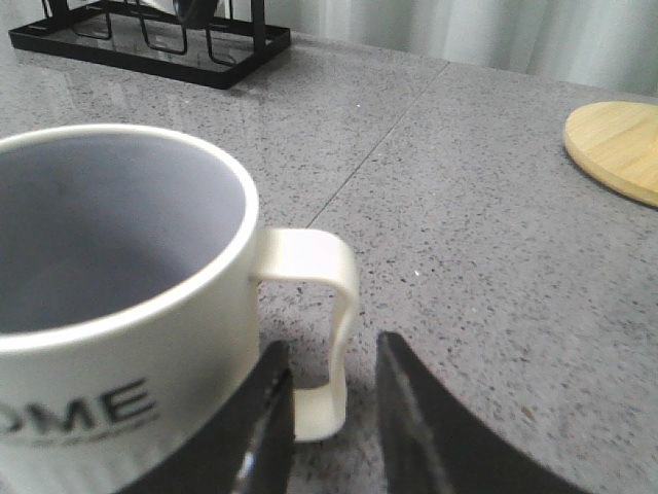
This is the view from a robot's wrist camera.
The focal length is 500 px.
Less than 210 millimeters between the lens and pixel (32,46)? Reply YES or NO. NO
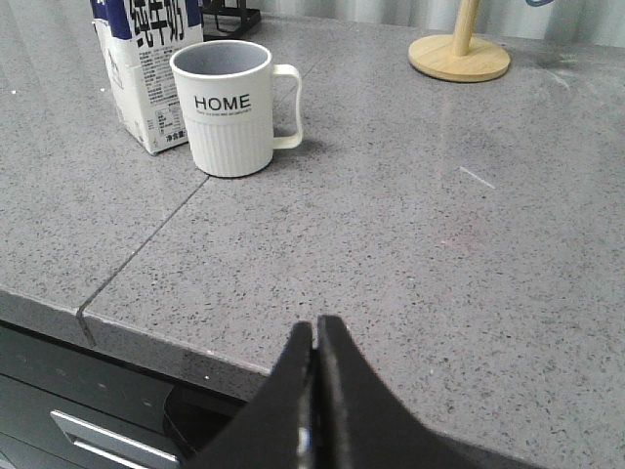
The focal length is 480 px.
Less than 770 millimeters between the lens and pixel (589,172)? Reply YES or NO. YES
